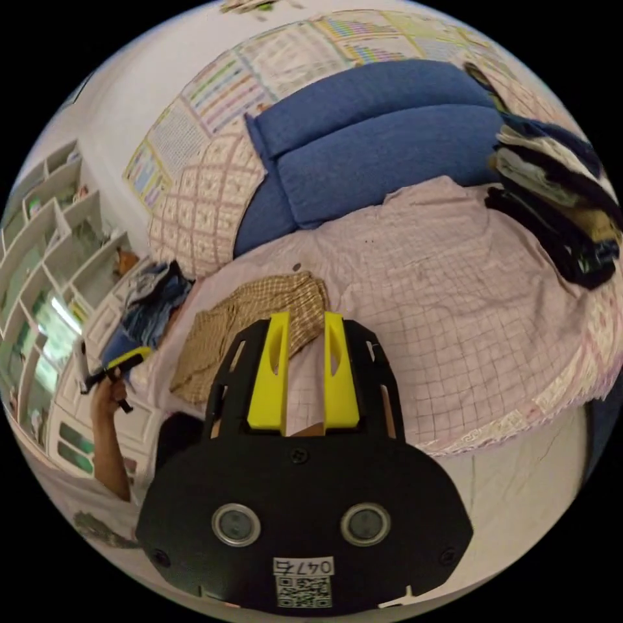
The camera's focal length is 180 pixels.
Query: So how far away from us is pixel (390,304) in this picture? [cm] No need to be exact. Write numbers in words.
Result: Twenty-seven centimetres.
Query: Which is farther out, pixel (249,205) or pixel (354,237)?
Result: Pixel (249,205).
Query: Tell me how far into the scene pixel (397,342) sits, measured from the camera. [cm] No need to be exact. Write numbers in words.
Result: Twenty-three centimetres.
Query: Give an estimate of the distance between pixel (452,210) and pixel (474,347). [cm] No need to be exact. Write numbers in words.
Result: Forty centimetres.
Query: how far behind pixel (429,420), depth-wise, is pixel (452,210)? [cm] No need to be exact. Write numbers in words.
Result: Nineteen centimetres.
